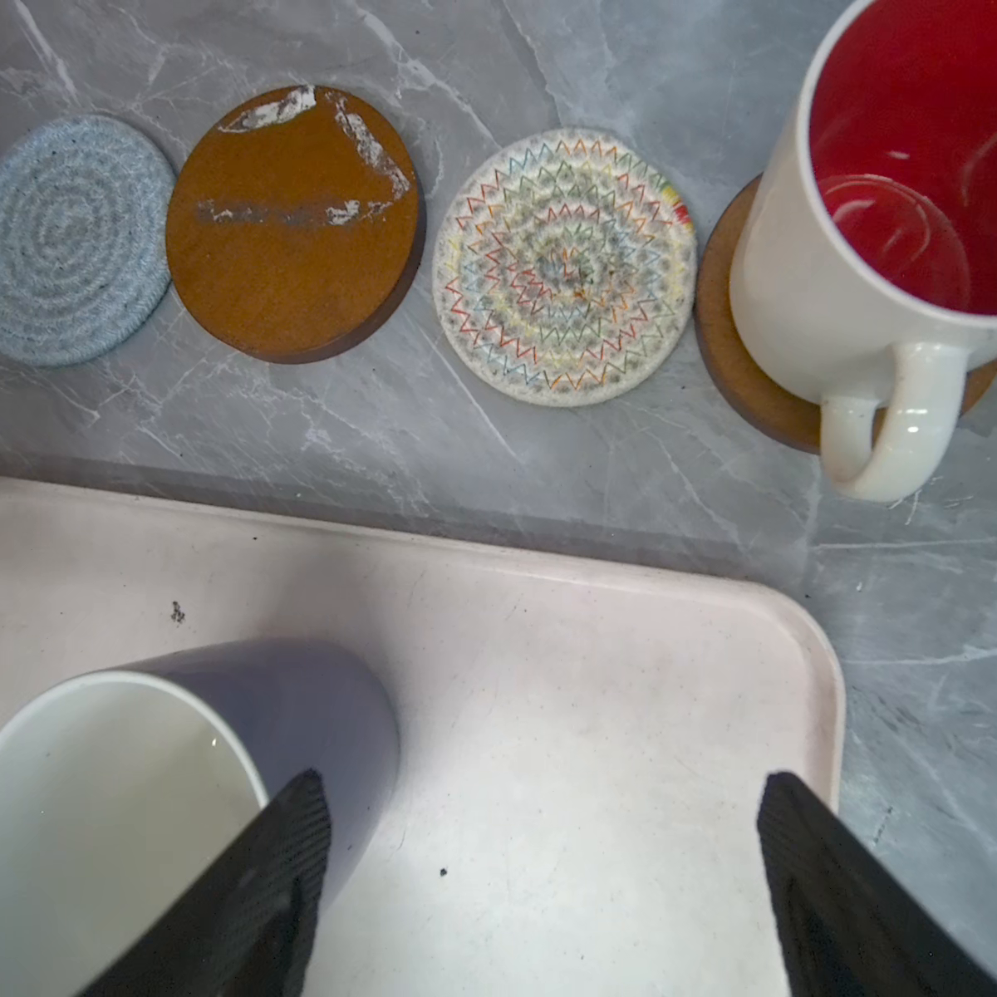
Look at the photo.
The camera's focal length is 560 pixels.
**Question:** Relative to the gripper, where exactly is the bare white crocheted round: left/right, above/below, ahead/behind?
**Answer:** Travel 0.7 cm to the right, 6.0 cm up and 17.1 cm forward.

**Question:** the move, not forward, that aims the claw at the bare brown disc?
**Answer:** Approximately 10.3 cm to the left and 7.2 cm up.

**Question:** To line the hand up with the bare grey crocheted round coaster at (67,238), how far left or right, and how far up or down?
**Answer:** Jog 21.0 cm to the left and 6.7 cm up.

**Question:** Lining up with the red-lined white mug at (984,173) — what's the left/right and up/down move for the gripper?
**Answer:** Translate 13.5 cm to the right and 9.0 cm up.

**Question:** sideways move needed to align with the lavender mug at (308,699)?
**Answer:** Roughly 6.9 cm to the left.

